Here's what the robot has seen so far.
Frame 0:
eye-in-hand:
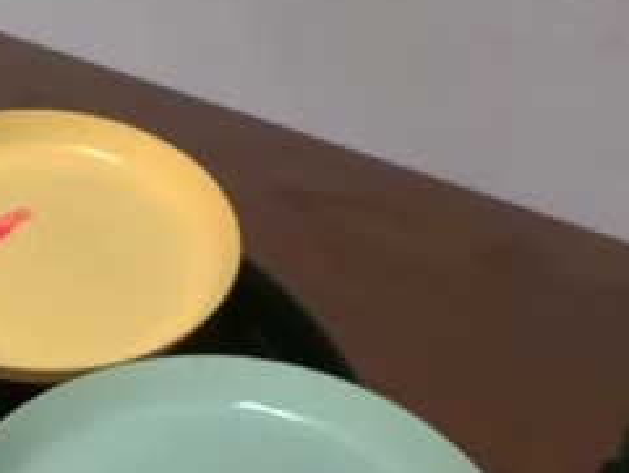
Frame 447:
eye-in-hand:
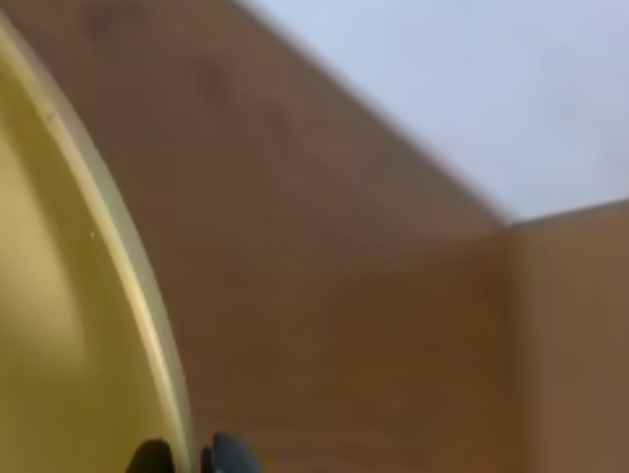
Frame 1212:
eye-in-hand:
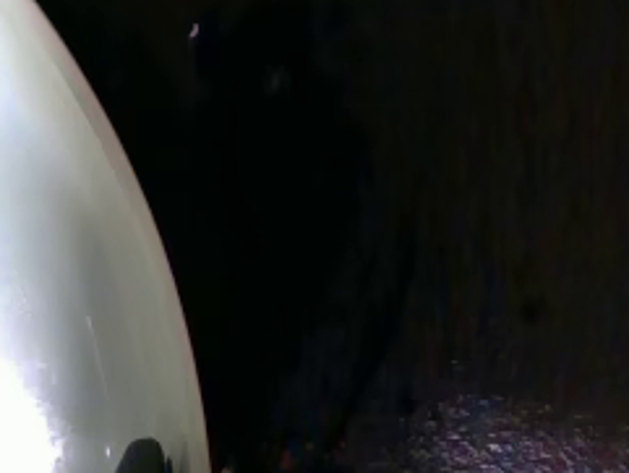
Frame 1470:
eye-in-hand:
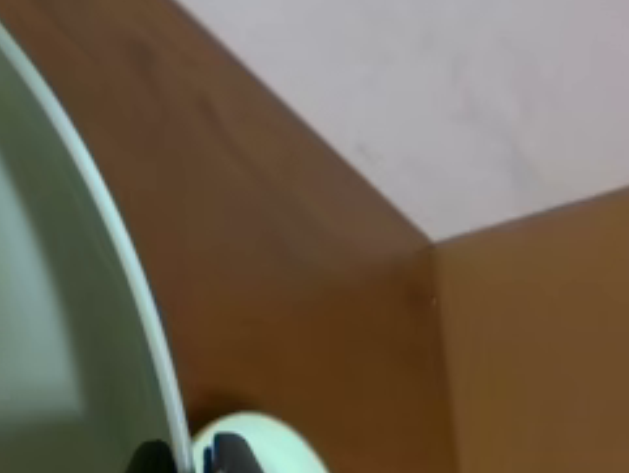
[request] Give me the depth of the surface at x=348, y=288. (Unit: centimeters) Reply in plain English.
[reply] 74.1 centimetres from the camera.
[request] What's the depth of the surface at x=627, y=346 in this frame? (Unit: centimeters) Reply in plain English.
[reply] That's 78.8 centimetres.
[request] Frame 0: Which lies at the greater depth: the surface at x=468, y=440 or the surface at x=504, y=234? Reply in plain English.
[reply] I'd go with the surface at x=504, y=234.
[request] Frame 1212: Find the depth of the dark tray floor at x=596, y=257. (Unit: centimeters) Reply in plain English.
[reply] Approximately 10.4 centimetres.
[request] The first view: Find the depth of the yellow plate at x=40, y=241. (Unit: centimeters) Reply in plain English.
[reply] Close to 39.7 centimetres.
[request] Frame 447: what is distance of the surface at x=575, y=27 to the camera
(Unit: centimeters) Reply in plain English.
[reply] It's roughly 62.2 centimetres from the lens.
